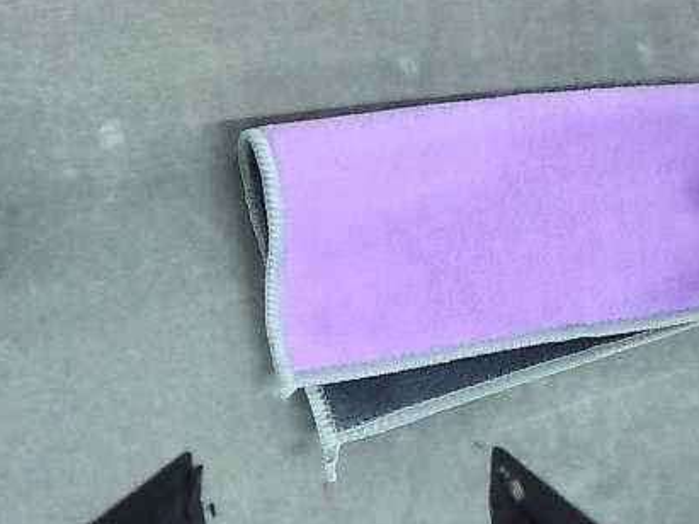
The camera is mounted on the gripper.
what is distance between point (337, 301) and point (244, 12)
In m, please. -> ~0.120 m
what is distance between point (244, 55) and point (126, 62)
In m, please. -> ~0.045 m
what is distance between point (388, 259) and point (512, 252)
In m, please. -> ~0.059 m
